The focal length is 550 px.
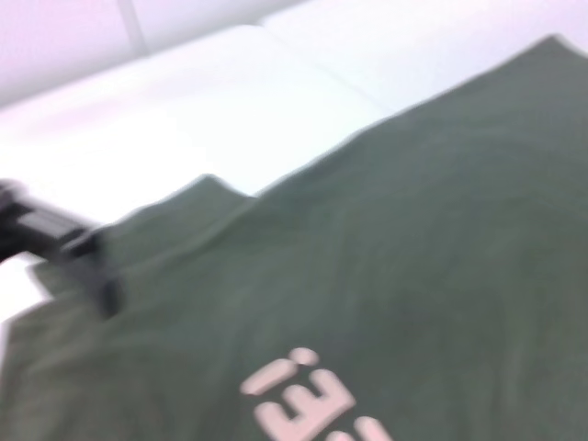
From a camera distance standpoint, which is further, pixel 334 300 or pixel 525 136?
pixel 525 136

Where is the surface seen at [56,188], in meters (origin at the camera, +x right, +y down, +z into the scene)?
(-0.242, -0.034, 0.558)

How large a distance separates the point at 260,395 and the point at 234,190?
8.57 inches

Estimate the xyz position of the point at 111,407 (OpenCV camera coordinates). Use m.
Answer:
(-0.125, 0.123, 0.373)

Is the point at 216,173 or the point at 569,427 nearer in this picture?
the point at 569,427

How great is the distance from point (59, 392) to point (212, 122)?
1.086ft

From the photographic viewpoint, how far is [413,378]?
36.4 cm

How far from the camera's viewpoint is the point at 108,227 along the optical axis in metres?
0.507

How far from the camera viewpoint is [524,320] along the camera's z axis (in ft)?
1.279

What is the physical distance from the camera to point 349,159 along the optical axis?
21.40 inches

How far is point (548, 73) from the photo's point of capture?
24.36 inches

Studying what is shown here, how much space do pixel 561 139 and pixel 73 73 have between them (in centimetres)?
57.2

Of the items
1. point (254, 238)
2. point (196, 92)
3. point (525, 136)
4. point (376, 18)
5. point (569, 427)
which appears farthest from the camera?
point (376, 18)

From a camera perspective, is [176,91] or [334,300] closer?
[334,300]

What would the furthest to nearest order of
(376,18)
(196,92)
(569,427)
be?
1. (376,18)
2. (196,92)
3. (569,427)

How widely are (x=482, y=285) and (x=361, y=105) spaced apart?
0.273 meters

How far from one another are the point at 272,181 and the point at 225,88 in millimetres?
192

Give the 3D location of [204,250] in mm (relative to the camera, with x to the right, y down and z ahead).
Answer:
(-80, 23, 468)

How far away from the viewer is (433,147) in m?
0.545

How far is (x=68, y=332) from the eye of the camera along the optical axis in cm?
42.2

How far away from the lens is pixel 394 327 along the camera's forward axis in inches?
15.56

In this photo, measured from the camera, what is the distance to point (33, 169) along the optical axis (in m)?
0.587

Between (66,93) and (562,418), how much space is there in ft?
2.097
